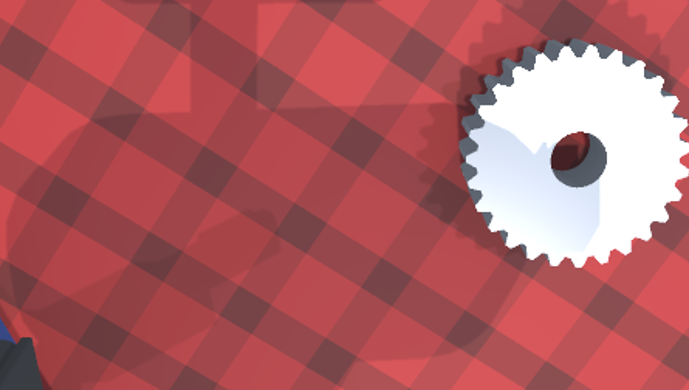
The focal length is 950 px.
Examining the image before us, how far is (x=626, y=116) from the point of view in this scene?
21.9 centimetres

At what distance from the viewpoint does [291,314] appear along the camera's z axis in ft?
0.828

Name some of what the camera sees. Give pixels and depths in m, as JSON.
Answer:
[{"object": "gear", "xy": [612, 164], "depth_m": 0.222}]

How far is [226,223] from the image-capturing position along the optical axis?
9.71 inches

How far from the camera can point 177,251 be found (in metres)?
0.249

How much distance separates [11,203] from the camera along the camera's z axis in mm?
247
